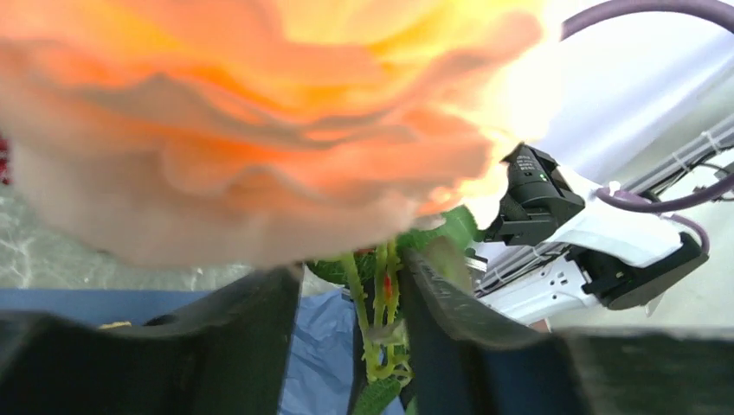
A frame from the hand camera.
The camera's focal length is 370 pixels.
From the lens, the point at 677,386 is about 3.1cm away.
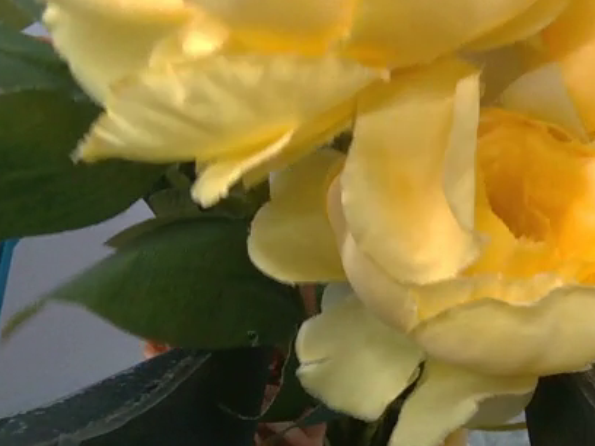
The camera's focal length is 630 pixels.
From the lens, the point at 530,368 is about 8.5cm away.
